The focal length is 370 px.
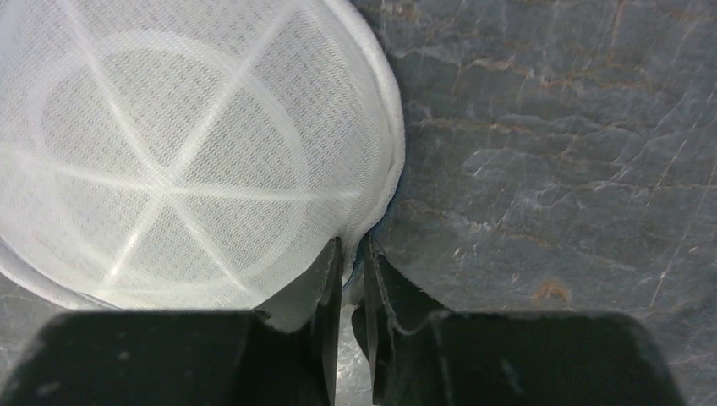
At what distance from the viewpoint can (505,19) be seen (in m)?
0.119

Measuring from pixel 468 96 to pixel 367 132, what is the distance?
0.038m

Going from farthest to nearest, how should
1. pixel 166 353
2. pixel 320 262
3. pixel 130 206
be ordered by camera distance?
pixel 130 206
pixel 320 262
pixel 166 353

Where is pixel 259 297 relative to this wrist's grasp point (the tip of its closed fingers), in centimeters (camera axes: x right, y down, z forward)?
(-4.0, 2.3, 0.7)

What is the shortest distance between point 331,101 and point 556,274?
0.129 metres

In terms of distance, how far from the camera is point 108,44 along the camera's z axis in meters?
0.113

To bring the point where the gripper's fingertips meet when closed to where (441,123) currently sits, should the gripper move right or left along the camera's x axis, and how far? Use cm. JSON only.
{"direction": "right", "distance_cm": 3.3}

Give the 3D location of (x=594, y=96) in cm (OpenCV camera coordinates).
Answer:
(8.7, -3.9, 13.3)

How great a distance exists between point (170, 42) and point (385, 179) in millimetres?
84

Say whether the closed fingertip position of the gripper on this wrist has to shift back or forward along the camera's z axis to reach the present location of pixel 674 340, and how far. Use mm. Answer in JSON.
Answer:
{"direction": "forward", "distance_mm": 45}

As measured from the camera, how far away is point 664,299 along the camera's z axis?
18.0 cm

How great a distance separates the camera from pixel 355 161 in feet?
0.440

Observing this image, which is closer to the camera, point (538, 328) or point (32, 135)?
point (538, 328)

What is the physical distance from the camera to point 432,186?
0.145m

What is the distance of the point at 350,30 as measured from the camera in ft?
0.380

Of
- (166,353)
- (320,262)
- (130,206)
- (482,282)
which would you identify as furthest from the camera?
(482,282)

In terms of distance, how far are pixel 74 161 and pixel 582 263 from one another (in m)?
0.210

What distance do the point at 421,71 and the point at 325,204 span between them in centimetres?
5.9

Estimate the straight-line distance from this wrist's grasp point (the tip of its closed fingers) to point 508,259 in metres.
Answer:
0.071

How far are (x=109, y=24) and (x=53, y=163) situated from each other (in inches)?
2.10

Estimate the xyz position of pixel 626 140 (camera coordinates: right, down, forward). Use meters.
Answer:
(0.105, -0.025, 0.141)

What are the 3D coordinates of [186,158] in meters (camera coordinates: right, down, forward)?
(-0.060, -0.016, 0.128)

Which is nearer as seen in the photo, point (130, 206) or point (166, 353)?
point (166, 353)

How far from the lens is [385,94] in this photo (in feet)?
0.409

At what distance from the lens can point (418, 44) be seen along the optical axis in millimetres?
121

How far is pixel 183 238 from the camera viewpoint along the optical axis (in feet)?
0.464
